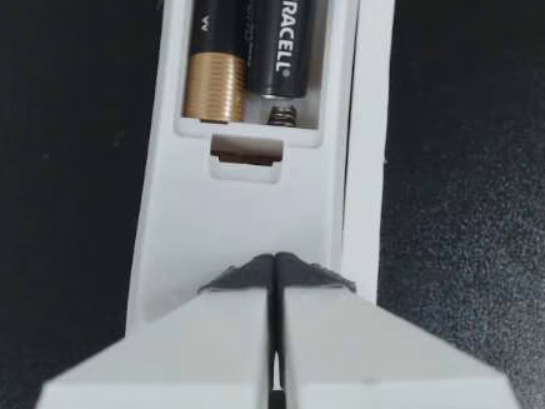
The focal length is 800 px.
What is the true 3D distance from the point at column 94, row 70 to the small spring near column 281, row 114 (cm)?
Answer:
5 centimetres
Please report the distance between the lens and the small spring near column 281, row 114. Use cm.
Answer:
18 centimetres
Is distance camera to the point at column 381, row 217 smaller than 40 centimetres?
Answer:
yes
